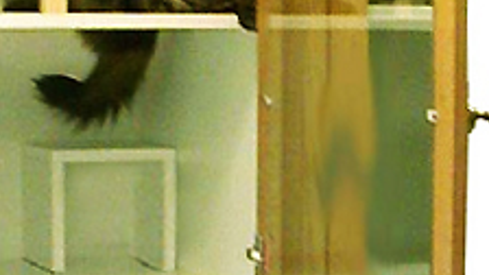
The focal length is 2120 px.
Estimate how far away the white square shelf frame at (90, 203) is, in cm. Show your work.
Opposite edges: (22, 214), (177, 214)
Physical span ≈ 25.8 cm
Apparent span = 177 - 22 = 155 px
Depth = focal length · physical span / apparent span = 2120 · 25.8 / 155 = 352.9 cm
